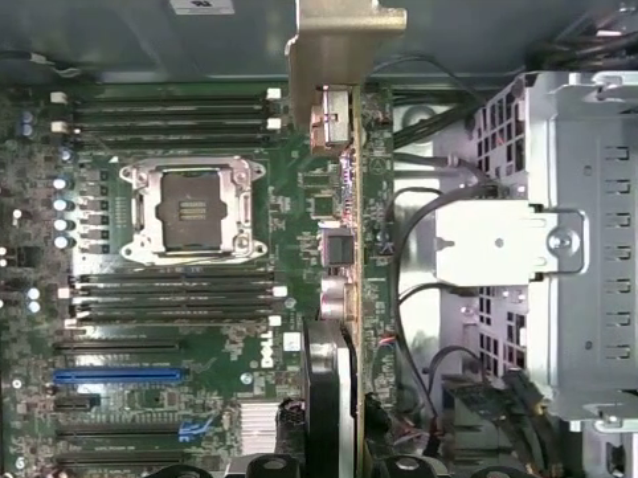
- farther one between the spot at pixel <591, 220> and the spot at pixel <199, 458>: spot at pixel <199, 458>
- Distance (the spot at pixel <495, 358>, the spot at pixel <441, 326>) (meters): 0.050
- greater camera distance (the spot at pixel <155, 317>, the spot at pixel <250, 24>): spot at pixel <155, 317>
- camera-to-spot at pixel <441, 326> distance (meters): 0.389
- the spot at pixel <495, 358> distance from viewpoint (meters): 0.351
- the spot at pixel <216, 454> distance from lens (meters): 0.366
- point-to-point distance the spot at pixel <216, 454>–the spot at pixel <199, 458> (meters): 0.013
